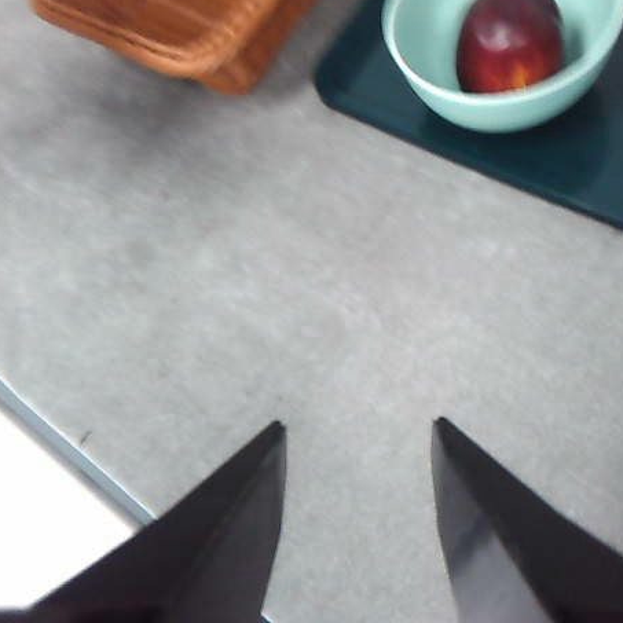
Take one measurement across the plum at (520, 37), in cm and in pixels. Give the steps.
Physical size ≈ 5.2 cm
Edge pixels: (460, 37), (561, 37)
Size in pixels = 561 - 460 = 101 px
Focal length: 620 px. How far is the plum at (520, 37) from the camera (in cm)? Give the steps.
Distance from the camera = focal length × physical size / size in pixels = 620 × 5.2 / 101 = 31.9 cm
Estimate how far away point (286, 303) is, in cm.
35.5
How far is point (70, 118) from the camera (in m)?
0.463
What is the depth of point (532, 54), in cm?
31.4
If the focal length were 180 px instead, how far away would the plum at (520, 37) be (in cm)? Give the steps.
Distance from the camera = focal length × physical size / size in pixels = 180 × 5.2 / 101 = 9.3 cm
